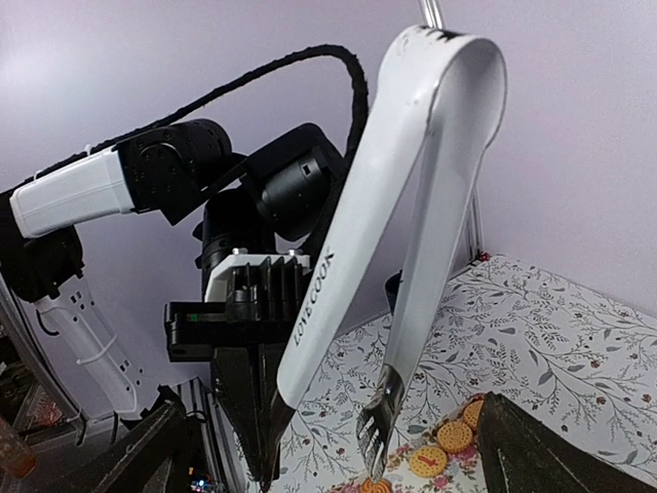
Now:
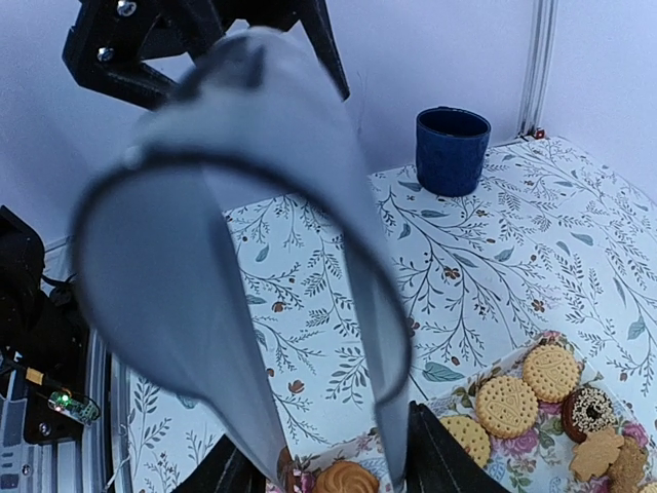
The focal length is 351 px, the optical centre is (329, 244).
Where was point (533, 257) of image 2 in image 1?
[471, 353]
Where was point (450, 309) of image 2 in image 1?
[419, 396]
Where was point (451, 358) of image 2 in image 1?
[422, 421]
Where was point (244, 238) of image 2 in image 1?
hidden
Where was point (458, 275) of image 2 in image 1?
[423, 376]
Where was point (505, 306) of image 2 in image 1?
[452, 387]
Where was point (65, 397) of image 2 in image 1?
[201, 483]
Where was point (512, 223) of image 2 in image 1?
[457, 335]
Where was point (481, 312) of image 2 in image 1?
[438, 394]
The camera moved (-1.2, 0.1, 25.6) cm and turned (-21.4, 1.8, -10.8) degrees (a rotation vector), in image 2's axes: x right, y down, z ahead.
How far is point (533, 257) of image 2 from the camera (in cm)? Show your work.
Match in image 1: (471, 353)
Lens distortion: too large to triangulate
Depth ≈ 32.4 cm
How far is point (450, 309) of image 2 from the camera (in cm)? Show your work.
Match in image 1: (419, 396)
Lens distortion: too large to triangulate
Depth ≈ 29.1 cm
